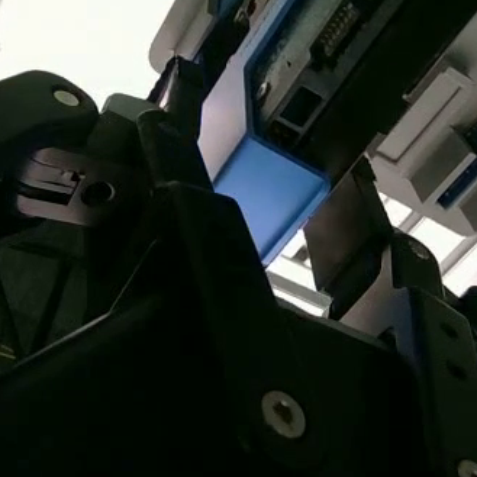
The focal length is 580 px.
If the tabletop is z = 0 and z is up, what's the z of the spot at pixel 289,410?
22.3 cm
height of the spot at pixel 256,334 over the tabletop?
21.4 cm
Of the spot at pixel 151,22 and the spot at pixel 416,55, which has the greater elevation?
the spot at pixel 416,55
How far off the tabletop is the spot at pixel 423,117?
1.7 cm
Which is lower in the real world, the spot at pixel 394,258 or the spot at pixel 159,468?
the spot at pixel 394,258
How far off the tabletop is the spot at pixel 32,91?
17.3 cm
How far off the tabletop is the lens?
26.4 cm
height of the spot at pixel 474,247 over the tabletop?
0.0 cm
